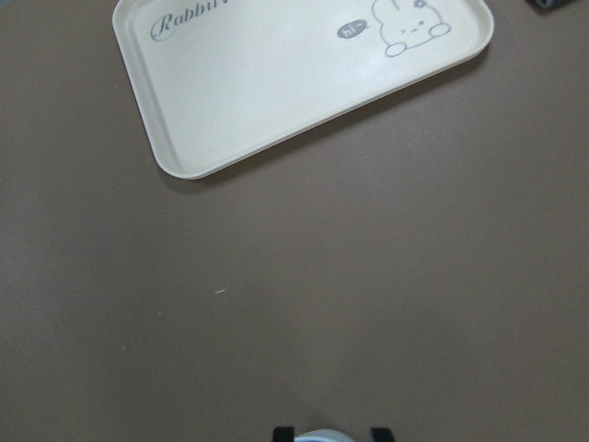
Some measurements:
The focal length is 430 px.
- depth of the point at x=116, y=330
Roughly is fine.
- 13 in
- am i right that the point at x=392, y=340 is further from camera than the point at x=218, y=212
True or false?
- false
- Camera-to-point at x=321, y=332 range? Roughly is fine.
- 12 in
- depth from camera for the point at x=307, y=184
Roughly is fine.
- 14 in
- Let me know the depth of the point at x=352, y=106. Roughly is fine.
- 14 in
